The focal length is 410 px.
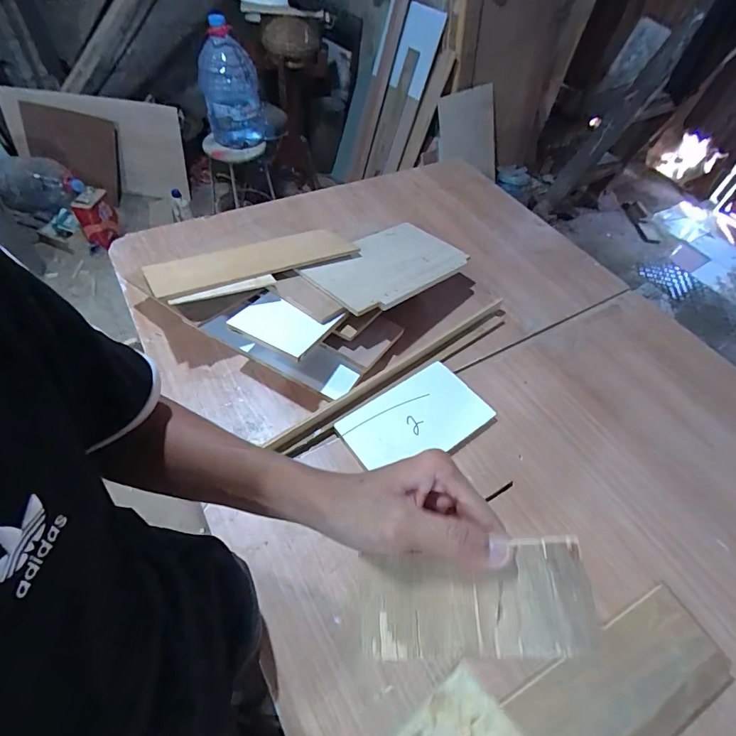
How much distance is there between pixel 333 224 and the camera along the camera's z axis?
1122mm

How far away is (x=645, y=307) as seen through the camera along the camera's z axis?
3.563ft

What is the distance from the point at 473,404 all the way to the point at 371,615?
1.402 feet

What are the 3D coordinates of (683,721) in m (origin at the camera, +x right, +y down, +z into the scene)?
(0.442, 0.494, 0.573)

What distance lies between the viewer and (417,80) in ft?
7.69

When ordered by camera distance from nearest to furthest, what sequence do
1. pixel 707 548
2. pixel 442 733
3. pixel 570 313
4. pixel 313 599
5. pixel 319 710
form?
1. pixel 442 733
2. pixel 319 710
3. pixel 313 599
4. pixel 707 548
5. pixel 570 313

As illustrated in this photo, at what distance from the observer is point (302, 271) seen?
2.948 ft

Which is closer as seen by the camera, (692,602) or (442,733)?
(442,733)

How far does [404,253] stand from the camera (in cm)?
99.6

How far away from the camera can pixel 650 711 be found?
57.4cm

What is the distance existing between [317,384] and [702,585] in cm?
77.0

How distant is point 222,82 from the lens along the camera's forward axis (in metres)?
1.55

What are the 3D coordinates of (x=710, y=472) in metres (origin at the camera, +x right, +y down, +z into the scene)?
(0.685, 0.210, 0.821)

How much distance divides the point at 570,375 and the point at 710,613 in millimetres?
485

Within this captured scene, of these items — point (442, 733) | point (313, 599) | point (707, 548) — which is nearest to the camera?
point (442, 733)

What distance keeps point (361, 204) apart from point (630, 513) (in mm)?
1064

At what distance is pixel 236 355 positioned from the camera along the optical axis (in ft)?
2.87

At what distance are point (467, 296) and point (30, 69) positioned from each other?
2.46 meters

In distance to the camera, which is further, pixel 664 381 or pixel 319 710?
pixel 664 381

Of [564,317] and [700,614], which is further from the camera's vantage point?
[564,317]

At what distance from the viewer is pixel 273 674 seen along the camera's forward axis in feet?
1.87

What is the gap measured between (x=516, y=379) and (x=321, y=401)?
17.35 inches

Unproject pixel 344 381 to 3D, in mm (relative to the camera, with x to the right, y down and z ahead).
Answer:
(-48, 28, 858)
